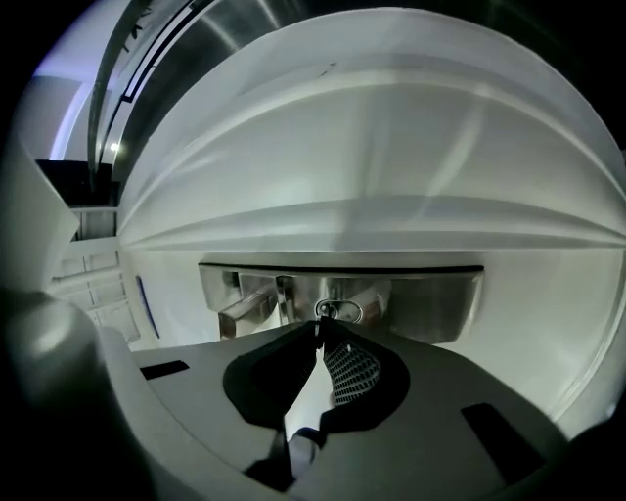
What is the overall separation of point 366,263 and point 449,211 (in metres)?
0.07

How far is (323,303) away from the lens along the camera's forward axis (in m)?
0.12

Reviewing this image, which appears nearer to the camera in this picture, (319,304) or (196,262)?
(319,304)

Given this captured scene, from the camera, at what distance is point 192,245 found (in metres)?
0.14

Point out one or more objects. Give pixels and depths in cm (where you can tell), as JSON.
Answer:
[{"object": "handle", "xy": [245, 309], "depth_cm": 11.8}, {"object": "round lock cylinder", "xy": [339, 311], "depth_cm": 12.3}, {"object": "small dark key", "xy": [320, 323]}]

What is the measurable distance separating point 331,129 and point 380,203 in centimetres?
5.0

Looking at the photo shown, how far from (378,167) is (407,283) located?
0.08 meters

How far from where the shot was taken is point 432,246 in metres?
0.07

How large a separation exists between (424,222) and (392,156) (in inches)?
1.61

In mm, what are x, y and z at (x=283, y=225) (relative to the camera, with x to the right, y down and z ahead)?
(-22, -16, 97)

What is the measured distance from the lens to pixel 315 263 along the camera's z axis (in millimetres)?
129

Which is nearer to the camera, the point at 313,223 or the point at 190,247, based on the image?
the point at 313,223

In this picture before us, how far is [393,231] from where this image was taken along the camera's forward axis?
0.258 feet

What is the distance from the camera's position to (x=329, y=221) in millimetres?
88

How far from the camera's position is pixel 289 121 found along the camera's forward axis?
0.07 metres

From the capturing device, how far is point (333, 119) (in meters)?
0.07

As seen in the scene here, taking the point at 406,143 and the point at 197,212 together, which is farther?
the point at 197,212

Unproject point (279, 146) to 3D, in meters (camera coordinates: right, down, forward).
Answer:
(-0.022, -0.062, 0.077)
